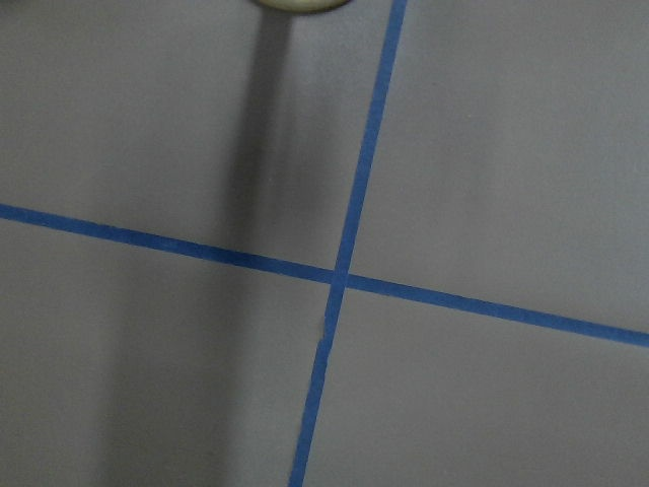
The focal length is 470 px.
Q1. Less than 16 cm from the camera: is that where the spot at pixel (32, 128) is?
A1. no

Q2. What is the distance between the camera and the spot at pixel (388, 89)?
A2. 32.5 cm

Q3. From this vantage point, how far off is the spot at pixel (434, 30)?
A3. 32.5 cm

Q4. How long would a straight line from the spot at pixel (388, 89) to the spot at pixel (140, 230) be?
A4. 19.7 cm

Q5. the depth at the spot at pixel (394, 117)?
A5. 32.5 cm

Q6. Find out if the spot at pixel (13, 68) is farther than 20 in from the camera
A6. no

